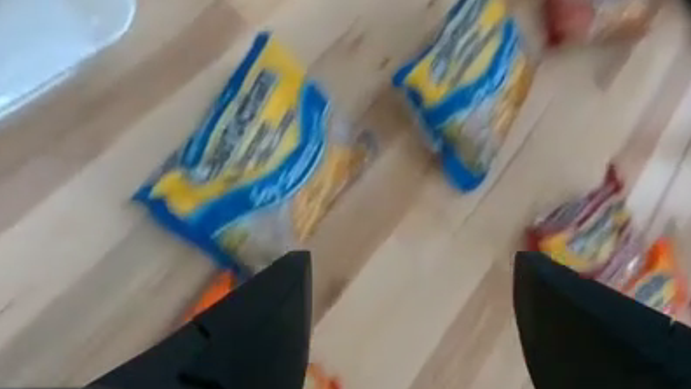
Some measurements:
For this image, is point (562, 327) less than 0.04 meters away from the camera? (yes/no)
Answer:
no
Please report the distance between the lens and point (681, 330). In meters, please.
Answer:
0.071 meters
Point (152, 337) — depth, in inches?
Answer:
13.2 inches
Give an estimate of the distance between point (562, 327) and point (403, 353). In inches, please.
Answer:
13.7 inches
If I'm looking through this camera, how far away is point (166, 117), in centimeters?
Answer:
35.6 centimeters
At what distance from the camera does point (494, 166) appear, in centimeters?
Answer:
48.4 centimeters
